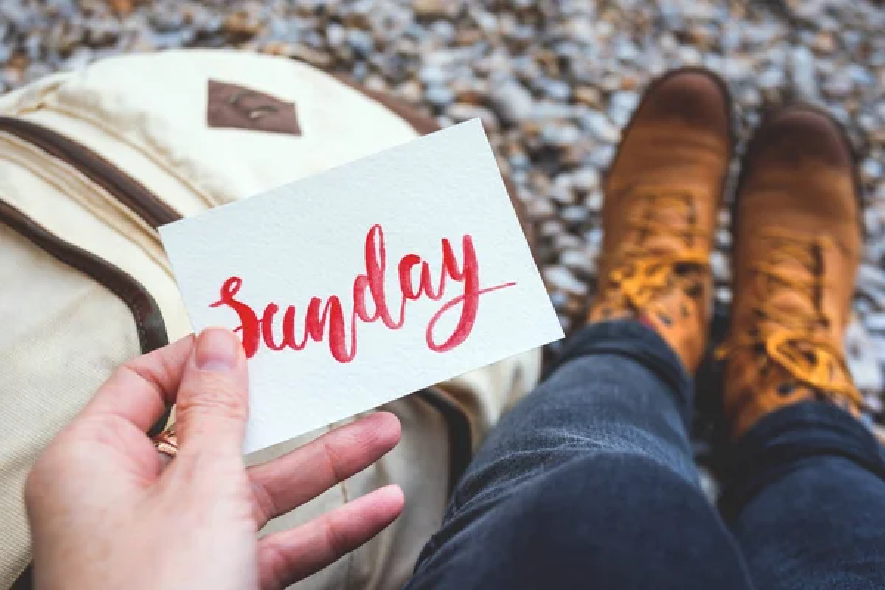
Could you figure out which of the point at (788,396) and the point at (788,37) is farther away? point at (788,37)
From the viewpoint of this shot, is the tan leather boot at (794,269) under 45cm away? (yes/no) No
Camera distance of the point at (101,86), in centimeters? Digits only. 49.6
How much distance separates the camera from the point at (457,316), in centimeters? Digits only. 39.4
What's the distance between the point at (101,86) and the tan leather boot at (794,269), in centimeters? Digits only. 47.8
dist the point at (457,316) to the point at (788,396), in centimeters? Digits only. 30.4
